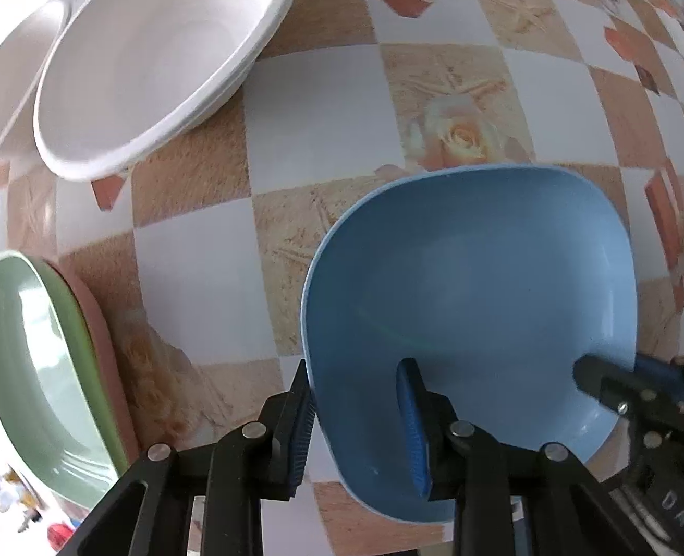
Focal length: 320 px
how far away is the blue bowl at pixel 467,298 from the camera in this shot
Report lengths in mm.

135 millimeters

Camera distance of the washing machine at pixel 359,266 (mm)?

I can't see the washing machine here.

